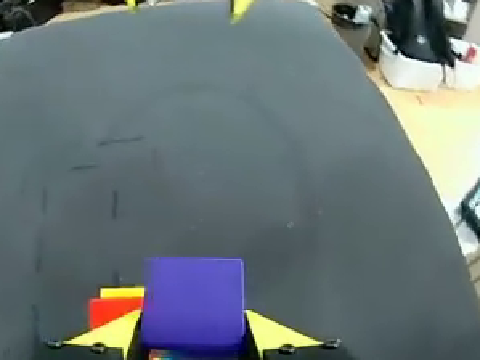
Can you tell whether the small purple cube is broader than 0.06 meters?
Options: No | Yes
=> No
